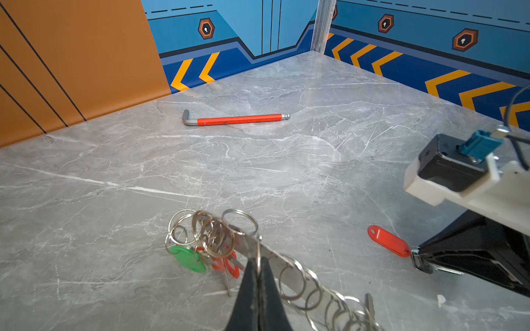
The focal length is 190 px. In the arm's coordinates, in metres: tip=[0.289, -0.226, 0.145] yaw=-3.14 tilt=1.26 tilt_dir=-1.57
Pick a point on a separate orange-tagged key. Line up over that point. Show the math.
Separate orange-tagged key: pixel (394, 244)
Going straight down, the gripper lands at: (254, 315)
Error right in the image ≈ 0.176 m
Error up in the image ≈ 0.064 m
Image right, in the arm's axes = (cos(yaw), sin(yaw)) = (cos(-3.14), sin(-3.14)) = (-1.000, -0.002)
Image up, in the arm's axes = (-sin(yaw), cos(yaw)) = (0.002, -1.000)
Move = error right × image right + error up × image up = 0.176 × (-1.000, -0.002) + 0.064 × (0.002, -1.000) = (-0.176, -0.064) m
Target = tip + move = (0.289, -0.226) + (-0.176, -0.064) = (0.113, -0.290) m
Length of the move = √((-0.176)² + (-0.064)²) = 0.187 m
Already lined up (within 0.02 m)? 0.187 ≥ 0.02, so no
